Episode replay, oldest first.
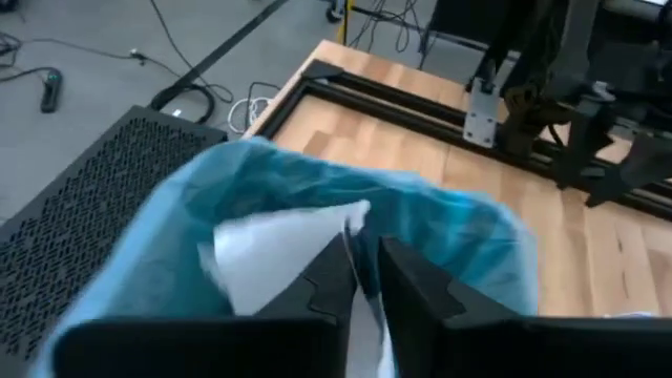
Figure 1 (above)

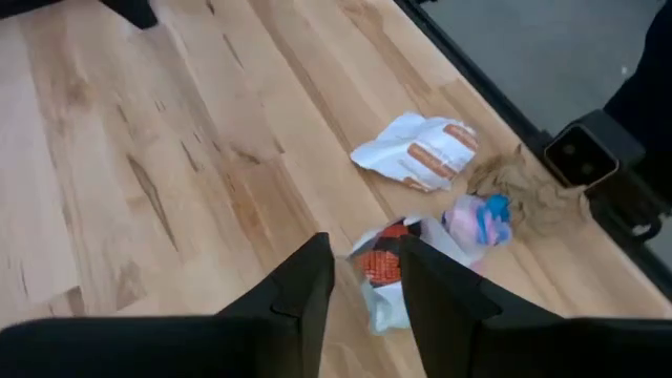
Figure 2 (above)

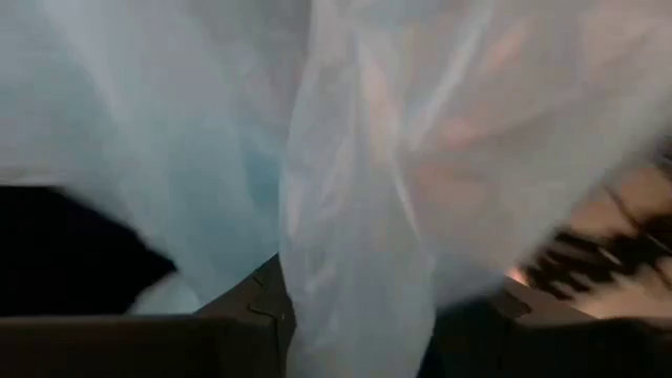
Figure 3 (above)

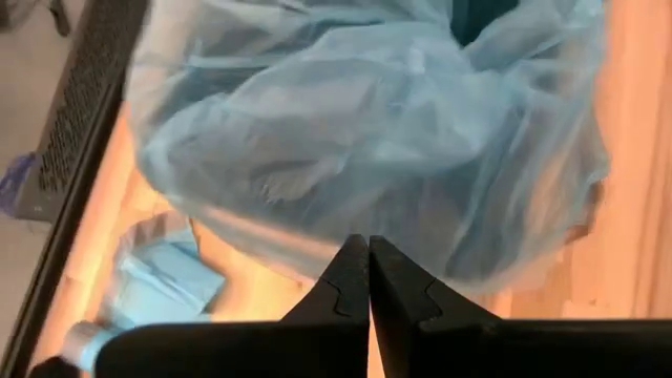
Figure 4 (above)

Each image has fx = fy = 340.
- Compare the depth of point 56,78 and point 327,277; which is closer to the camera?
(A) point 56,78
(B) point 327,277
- B
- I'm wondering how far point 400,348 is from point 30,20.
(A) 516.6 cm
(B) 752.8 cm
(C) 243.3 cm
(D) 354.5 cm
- C
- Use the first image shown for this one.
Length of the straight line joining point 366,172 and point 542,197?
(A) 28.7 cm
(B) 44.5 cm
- B
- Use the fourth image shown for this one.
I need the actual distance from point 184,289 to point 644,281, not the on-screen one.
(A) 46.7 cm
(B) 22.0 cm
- A
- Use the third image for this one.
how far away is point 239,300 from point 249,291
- 0.4 cm
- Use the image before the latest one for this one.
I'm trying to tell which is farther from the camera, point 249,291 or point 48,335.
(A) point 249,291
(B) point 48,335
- A
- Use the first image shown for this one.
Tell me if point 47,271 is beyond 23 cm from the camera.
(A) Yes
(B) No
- A
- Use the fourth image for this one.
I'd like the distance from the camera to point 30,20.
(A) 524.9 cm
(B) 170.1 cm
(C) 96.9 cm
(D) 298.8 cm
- B
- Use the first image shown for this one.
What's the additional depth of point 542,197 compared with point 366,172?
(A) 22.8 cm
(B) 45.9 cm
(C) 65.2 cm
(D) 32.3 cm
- D
